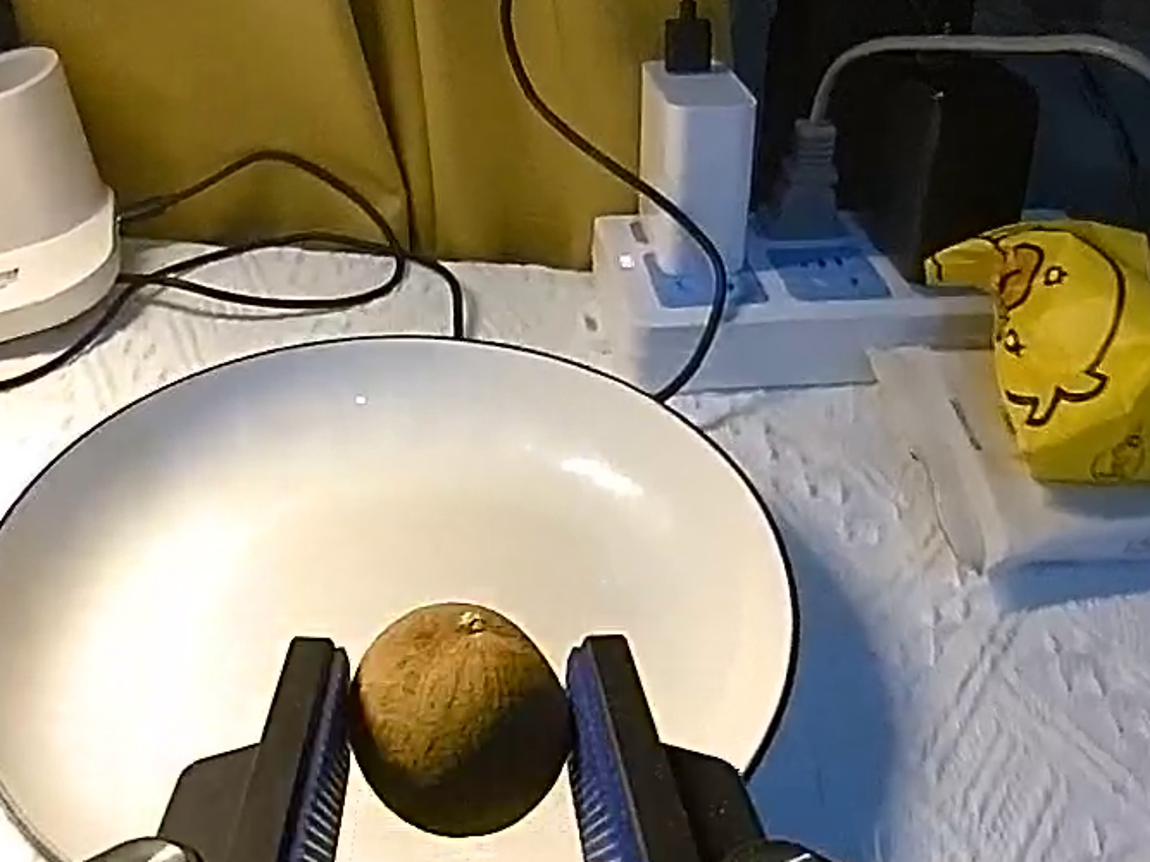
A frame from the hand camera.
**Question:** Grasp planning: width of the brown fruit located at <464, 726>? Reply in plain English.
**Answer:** I'd put it at 0.023 metres.

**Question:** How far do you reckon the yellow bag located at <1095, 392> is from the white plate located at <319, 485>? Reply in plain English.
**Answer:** It's about 0.203 metres.

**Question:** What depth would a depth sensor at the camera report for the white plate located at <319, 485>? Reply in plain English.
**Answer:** It's 0.276 metres away.

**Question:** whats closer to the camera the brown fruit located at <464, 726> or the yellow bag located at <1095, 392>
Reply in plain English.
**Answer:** The brown fruit sits closer.

